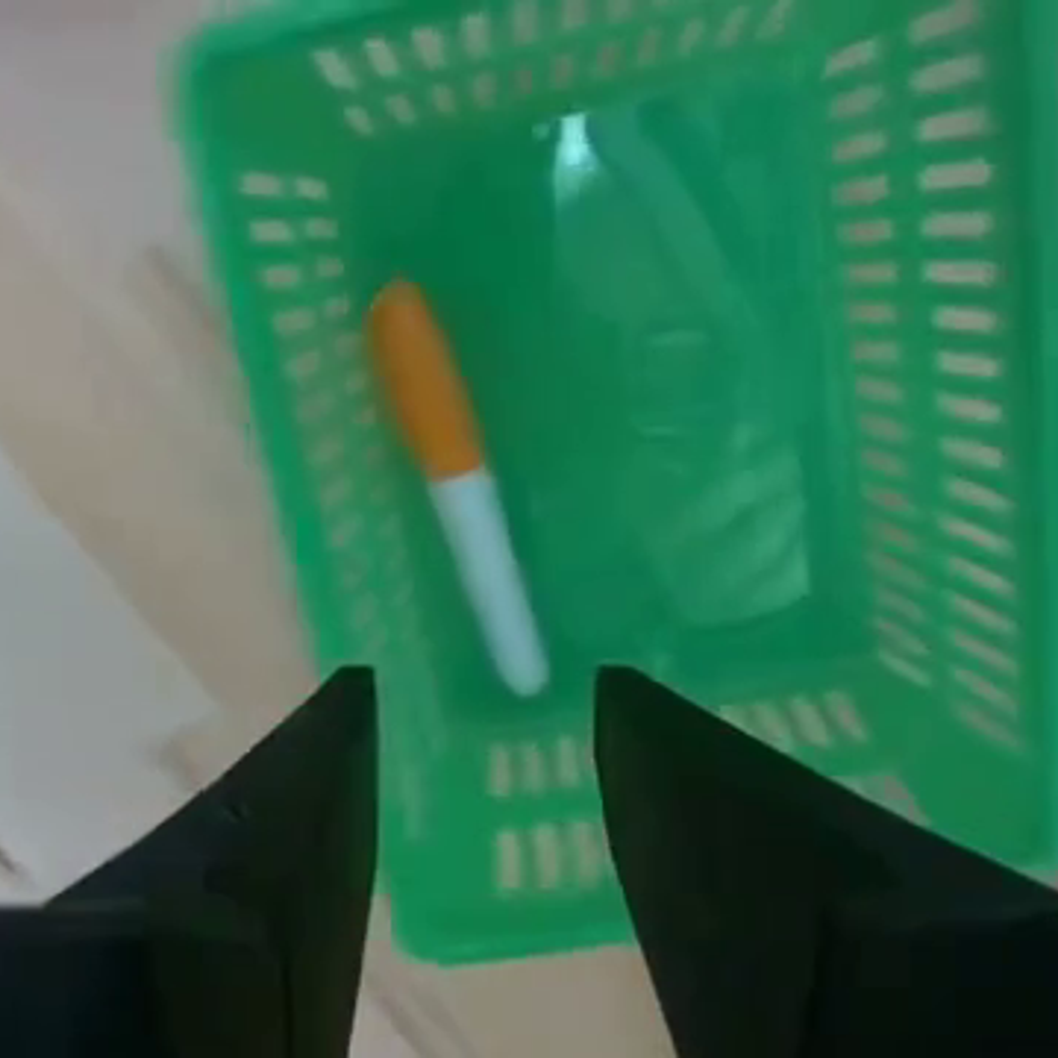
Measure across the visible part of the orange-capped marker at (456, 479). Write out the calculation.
Physical size ≈ 8.8 cm
Opposite edges: (386, 288), (535, 693)
Apparent size = √((535 − 386)² + (693 − 288)²) = 432 px
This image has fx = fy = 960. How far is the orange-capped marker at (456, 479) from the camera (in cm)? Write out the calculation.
Depth = focal length × physical size ÷ apparent size = 960 × 8.8 ÷ 432 = 19.6 cm
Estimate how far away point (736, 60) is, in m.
0.161
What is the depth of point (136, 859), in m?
0.064
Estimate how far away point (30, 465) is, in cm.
20.5
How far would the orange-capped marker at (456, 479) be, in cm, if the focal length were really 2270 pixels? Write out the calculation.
Depth = focal length × physical size ÷ apparent size = 2270 × 8.8 ÷ 432 = 46.2 cm
